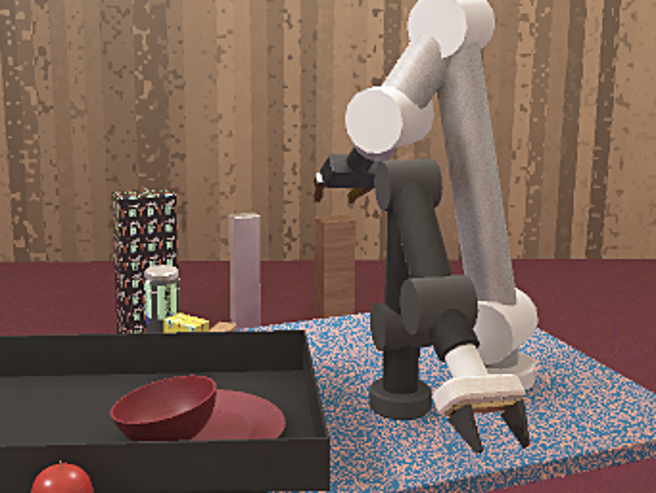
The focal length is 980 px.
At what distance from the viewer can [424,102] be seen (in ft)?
5.075

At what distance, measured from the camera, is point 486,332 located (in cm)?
160.4

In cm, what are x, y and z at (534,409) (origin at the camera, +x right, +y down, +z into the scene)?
(32.1, 25.4, 156.9)

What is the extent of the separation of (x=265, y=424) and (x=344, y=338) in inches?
16.22

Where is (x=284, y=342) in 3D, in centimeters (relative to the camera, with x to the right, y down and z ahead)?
(-7.4, 16.3, 167.4)

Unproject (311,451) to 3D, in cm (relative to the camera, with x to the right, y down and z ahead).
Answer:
(-2.2, 26.8, 129.6)

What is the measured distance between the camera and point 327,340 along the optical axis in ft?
6.026

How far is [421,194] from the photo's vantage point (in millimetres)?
1407

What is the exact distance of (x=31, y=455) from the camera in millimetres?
1258

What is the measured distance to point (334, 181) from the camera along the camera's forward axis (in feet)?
5.479

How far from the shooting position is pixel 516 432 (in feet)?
4.064

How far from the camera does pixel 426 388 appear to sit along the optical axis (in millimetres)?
1552

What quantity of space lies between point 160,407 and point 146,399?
2.3 cm

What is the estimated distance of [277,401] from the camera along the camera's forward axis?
1.568 meters
